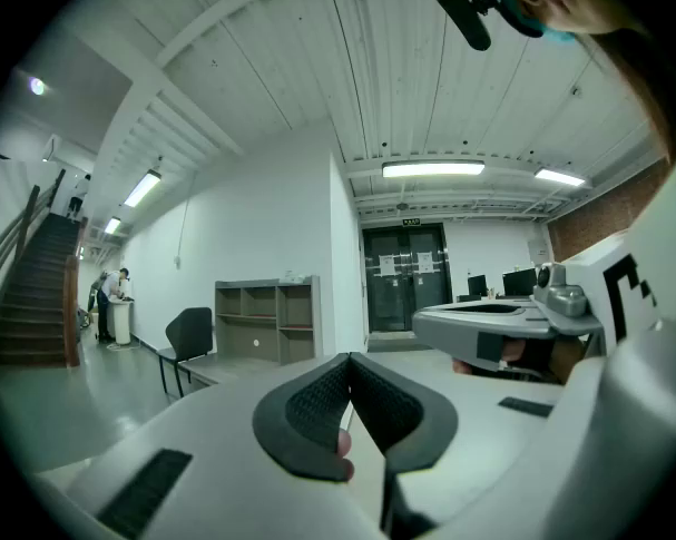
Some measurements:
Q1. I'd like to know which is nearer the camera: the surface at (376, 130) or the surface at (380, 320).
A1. surface at (376, 130)

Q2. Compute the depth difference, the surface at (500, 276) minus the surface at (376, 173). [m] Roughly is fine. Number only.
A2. 1.0

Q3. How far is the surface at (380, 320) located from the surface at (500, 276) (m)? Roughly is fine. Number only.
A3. 3.0

